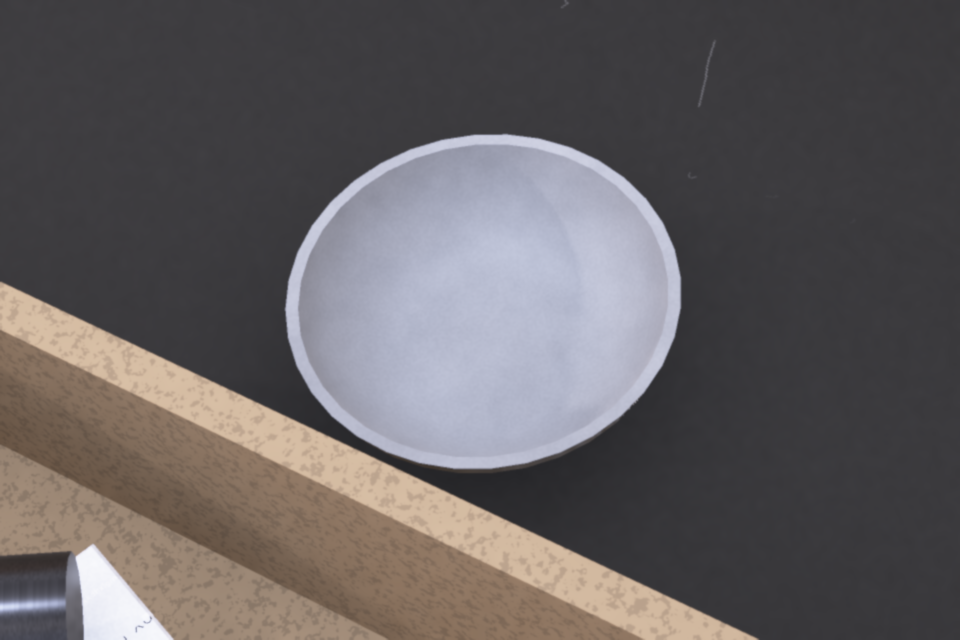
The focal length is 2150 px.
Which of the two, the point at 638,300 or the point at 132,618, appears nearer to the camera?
the point at 132,618

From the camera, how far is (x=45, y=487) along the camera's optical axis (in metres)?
0.525

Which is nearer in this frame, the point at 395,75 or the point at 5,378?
the point at 5,378

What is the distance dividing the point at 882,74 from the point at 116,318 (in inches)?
8.34

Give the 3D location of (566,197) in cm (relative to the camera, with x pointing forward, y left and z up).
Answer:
(54.1, -2.2, 3.1)

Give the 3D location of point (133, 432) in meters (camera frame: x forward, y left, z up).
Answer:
(0.473, 0.076, -0.025)

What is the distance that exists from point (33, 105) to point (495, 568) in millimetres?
237

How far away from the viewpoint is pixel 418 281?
54.6 centimetres

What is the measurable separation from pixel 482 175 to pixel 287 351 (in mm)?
66

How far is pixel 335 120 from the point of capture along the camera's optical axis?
1.907 feet

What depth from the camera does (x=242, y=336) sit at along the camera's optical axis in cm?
54.7

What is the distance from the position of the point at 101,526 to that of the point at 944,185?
22.9cm

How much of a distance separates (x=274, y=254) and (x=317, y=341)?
4.6 cm

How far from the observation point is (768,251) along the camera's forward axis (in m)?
0.547

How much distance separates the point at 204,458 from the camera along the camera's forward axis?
18.19 inches

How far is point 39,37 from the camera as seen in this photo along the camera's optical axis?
0.606 meters

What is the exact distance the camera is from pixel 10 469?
0.529 m

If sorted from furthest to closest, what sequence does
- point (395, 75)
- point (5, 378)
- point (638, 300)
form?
point (395, 75), point (638, 300), point (5, 378)

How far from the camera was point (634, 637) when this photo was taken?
1.362 ft

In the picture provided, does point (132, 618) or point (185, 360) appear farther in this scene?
point (185, 360)

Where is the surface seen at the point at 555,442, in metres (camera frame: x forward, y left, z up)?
(0.493, -0.017, -0.028)

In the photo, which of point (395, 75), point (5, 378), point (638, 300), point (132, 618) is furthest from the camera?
point (395, 75)

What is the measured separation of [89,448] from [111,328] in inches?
2.38
